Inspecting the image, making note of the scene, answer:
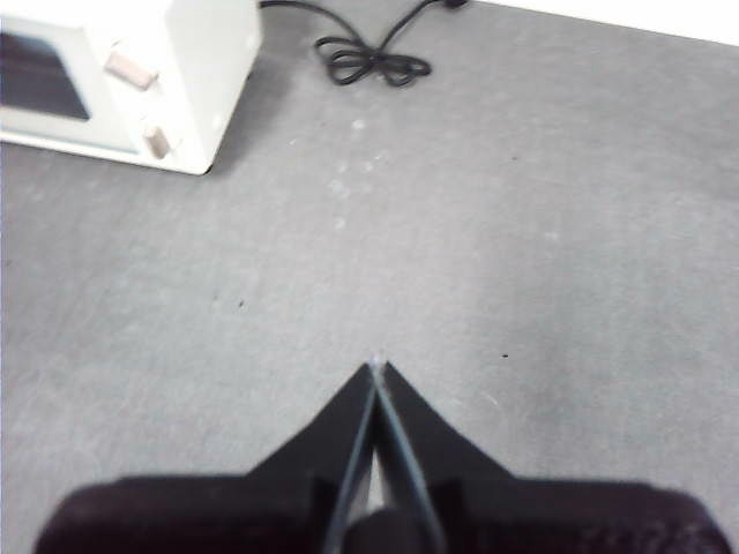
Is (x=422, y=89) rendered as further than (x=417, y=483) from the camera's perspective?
Yes

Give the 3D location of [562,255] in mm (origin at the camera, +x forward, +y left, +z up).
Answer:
(540, -191, 20)

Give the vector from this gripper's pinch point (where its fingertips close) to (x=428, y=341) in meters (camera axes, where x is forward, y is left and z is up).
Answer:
(0.345, -0.046, -0.035)

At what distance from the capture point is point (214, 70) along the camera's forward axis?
0.481 metres

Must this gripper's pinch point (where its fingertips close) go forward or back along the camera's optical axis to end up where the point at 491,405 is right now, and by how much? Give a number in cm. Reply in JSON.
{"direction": "forward", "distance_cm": 32.1}

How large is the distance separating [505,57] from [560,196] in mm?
233

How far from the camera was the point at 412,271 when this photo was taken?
51.5cm

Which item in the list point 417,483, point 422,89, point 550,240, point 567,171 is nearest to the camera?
point 417,483

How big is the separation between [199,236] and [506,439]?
342 millimetres

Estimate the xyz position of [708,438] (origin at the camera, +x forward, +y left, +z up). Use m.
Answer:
(0.460, -0.290, -0.143)

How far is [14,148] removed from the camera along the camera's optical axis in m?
0.542

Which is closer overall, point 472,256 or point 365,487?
point 365,487

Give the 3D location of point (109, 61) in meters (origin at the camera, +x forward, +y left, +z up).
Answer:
(0.390, 0.201, 0.160)

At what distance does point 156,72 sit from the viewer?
15.87 inches

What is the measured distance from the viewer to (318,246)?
51.9 centimetres

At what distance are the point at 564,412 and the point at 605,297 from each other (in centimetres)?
13.2

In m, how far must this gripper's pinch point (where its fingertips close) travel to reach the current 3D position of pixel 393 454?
0.036

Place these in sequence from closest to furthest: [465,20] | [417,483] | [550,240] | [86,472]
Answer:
[417,483] → [86,472] → [550,240] → [465,20]

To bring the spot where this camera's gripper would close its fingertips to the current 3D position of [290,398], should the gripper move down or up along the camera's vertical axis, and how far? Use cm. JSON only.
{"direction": "down", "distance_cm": 7.9}

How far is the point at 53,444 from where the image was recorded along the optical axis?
0.406 m

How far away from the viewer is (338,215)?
21.27 inches

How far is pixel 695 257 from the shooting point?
21.80 inches

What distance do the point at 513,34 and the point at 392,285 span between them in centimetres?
43.7

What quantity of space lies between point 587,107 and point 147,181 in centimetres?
52.4

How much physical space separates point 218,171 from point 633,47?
0.587 m

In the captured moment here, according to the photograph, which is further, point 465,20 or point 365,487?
point 465,20

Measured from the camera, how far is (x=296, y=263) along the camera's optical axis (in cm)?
50.7
